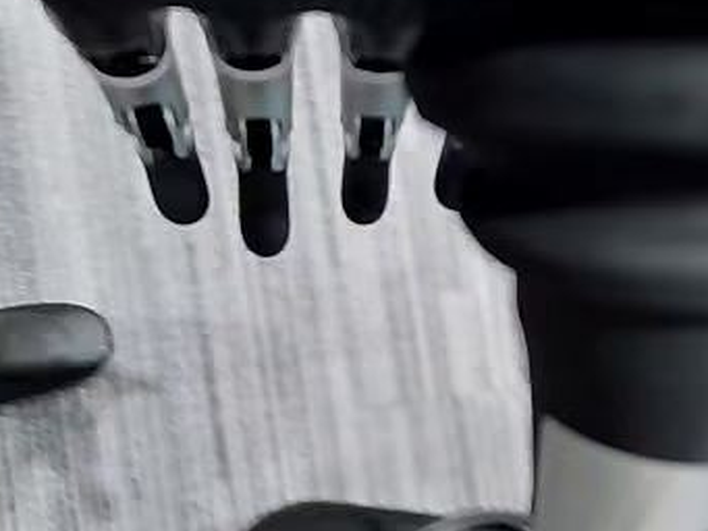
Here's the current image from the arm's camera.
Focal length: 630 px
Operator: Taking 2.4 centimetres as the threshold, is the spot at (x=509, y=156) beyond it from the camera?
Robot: yes
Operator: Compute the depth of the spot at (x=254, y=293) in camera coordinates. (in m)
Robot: It's roughly 0.563 metres from the lens.
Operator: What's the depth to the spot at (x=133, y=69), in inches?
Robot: Close to 5.0 inches.
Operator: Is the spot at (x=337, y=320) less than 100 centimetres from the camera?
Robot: yes
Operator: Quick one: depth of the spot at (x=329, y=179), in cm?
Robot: Approximately 62.2 centimetres.
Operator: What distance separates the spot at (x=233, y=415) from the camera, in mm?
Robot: Around 531 millimetres.
